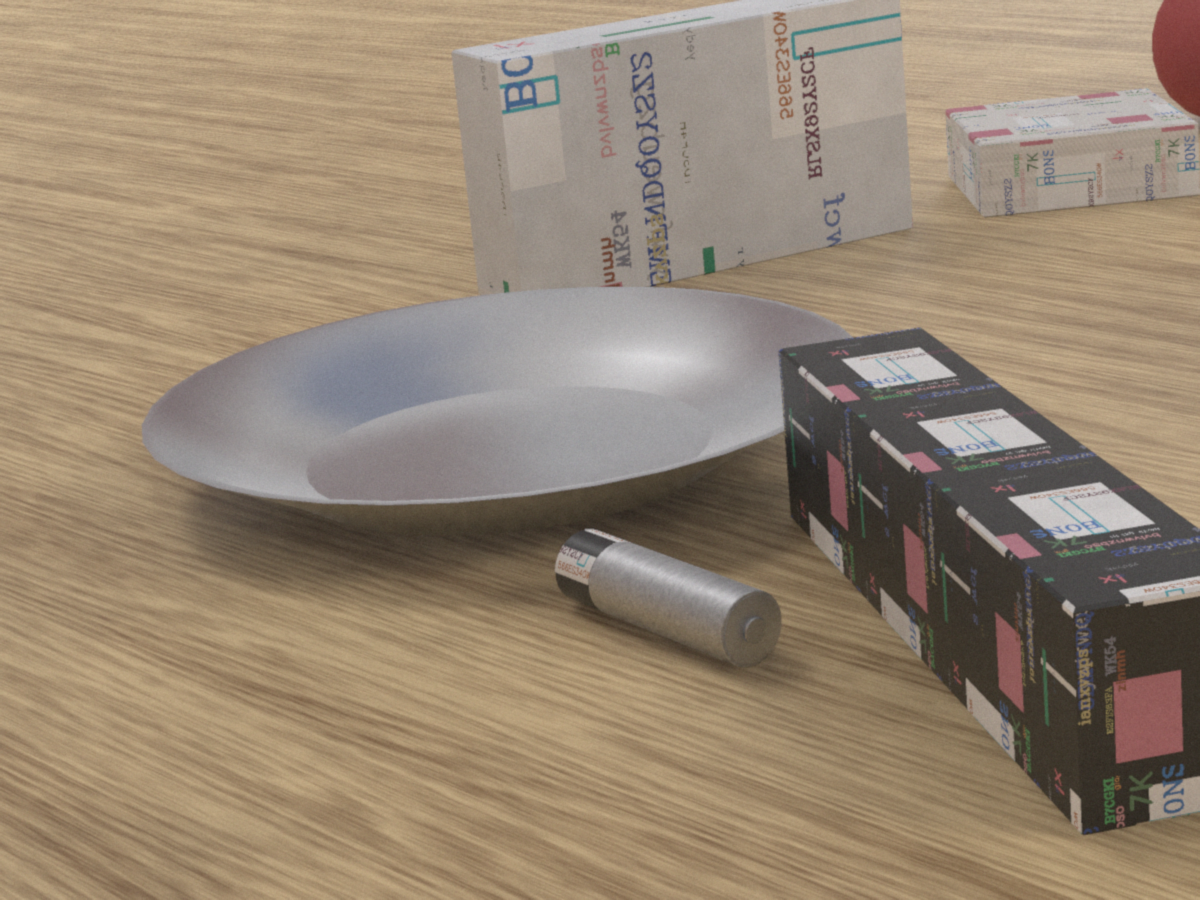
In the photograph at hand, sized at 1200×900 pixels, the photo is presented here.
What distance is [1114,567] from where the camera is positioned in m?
0.49

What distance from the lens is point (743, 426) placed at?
0.73 meters

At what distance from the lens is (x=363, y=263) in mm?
1004

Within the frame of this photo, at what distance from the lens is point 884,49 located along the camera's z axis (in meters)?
0.95

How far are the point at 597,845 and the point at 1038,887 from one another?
0.09 metres

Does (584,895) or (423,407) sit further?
(423,407)

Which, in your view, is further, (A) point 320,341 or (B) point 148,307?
(B) point 148,307

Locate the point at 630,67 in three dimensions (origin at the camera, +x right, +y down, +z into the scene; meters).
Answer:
(0.011, -0.135, 0.900)

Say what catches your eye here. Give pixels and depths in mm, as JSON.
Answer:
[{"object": "plate", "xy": [489, 407], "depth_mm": 787}, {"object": "battery", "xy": [669, 597], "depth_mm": 593}]

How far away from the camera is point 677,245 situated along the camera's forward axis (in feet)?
3.04

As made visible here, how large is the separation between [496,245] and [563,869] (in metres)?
0.44

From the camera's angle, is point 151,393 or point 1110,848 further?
point 151,393

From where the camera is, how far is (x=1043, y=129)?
0.98 meters

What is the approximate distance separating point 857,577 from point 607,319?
0.22 m

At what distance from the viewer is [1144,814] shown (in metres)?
0.49

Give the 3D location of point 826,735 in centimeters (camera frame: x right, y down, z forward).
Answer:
(4.9, 6.1, 54.6)

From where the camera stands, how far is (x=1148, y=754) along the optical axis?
19.24 inches

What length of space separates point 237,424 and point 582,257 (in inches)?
7.50
